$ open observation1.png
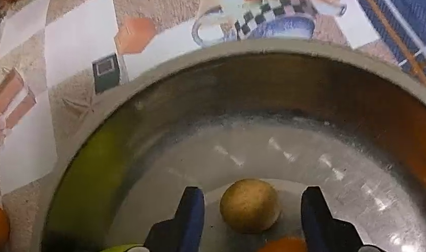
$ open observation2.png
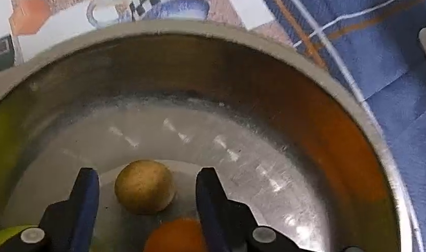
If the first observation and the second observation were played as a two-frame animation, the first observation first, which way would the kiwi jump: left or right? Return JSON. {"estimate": "left"}
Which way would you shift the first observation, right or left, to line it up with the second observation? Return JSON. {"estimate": "left"}
